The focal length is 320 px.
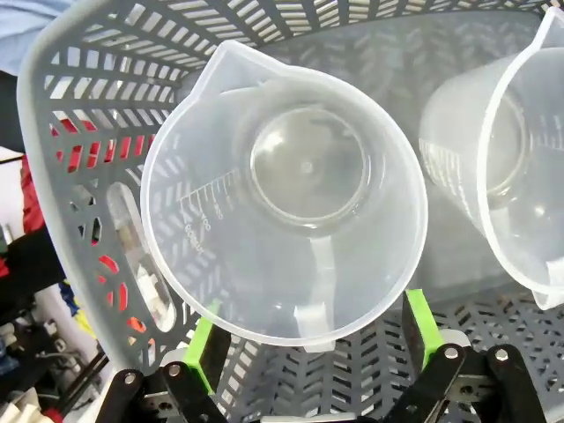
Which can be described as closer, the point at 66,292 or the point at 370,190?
the point at 370,190

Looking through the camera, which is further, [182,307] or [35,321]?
[35,321]

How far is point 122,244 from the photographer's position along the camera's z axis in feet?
0.466

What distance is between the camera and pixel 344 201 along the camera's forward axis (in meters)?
0.194

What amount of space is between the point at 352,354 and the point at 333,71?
18.3cm

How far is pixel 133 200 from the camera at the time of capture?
6.05 inches

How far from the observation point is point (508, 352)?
79 millimetres

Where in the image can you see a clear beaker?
(292,193)

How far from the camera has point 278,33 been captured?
0.546ft

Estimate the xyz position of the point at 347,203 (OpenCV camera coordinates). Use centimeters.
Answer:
(3.9, -0.8, 19.4)

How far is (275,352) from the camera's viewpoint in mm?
221

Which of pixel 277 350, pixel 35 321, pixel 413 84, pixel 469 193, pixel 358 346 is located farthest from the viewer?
pixel 35 321

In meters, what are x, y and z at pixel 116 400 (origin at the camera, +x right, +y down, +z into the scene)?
(-0.055, 0.060, 0.082)

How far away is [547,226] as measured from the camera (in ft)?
0.409

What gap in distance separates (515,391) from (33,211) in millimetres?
1475

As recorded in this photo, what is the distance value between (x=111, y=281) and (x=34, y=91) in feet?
0.302

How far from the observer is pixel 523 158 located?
6.68 inches

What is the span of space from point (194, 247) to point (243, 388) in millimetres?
123
